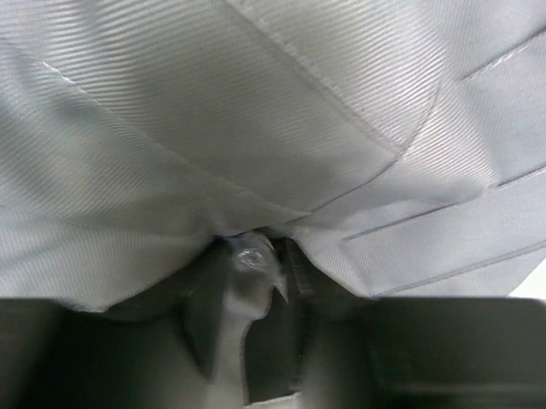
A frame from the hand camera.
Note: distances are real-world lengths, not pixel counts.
Measure how far the spot at [212, 340] and the spot at [296, 27] are from each other. Round it.
Answer:
About 10 cm.
Give me the range from the camera to the spot at [238, 158]. Round it.
Answer:
About 12 cm.
Depth reading at the spot at [174, 165]? Round it.
Answer:
About 12 cm.
Depth estimate for the spot at [431, 226], please. Round it.
Answer:
About 16 cm.
Estimate how far the spot at [211, 97] lies from the spot at [174, 165] in the physical scene. Round it.
Answer:
About 3 cm.
Compute the depth of the spot at [211, 97] in camera coordinates. Round it.
Answer:
About 10 cm.
